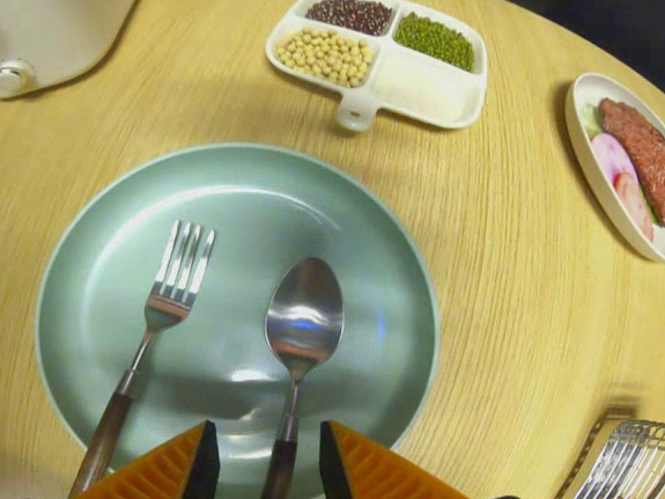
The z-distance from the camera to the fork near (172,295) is 7.3 in.
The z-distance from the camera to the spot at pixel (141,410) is 6.5 in.
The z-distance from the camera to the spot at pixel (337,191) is 7.7 in.
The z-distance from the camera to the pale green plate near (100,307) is 6.9 in.
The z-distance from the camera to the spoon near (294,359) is 7.3 in.
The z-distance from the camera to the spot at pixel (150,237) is 7.5 in.
